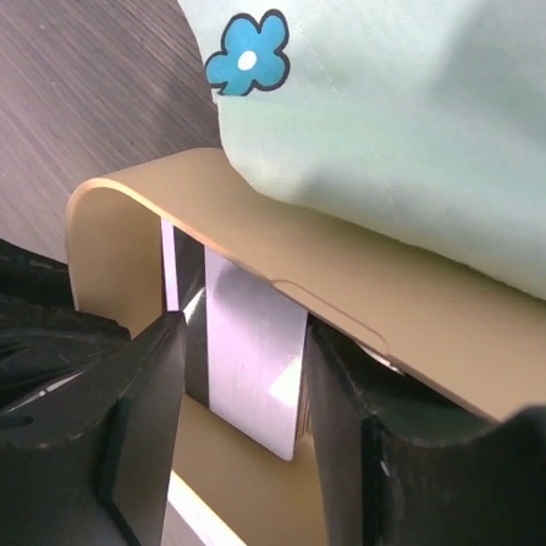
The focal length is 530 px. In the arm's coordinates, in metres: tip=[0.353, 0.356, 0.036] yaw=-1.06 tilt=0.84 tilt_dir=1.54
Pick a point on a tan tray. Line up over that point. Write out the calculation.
Tan tray: pixel (484, 341)
Going straight down, the gripper lands at: (250, 318)
Gap right in the image ≈ 0.066 m
Gap up in the image ≈ 0.030 m (as if seen from straight overhead; perspective puts the point's pixel below the landing spot)
Image right, in the arm's axes = (cos(yaw), sin(yaw)) = (cos(-1.06), sin(-1.06)) = (0.489, -0.872)
Image up, in the arm's axes = (-sin(yaw), cos(yaw)) = (0.872, 0.489)
Move = gap right · image right + gap up · image up = 0.066 · (0.489, -0.872) + 0.030 · (0.872, 0.489) = (0.058, -0.043) m
New position = tip + move = (0.353, 0.356) + (0.058, -0.043) = (0.411, 0.313) m
Distance to move = √(0.058² + (-0.043)²) = 0.072 m
Lined up before the move (within 0.02 m)? 0.072 ≥ 0.02, so no
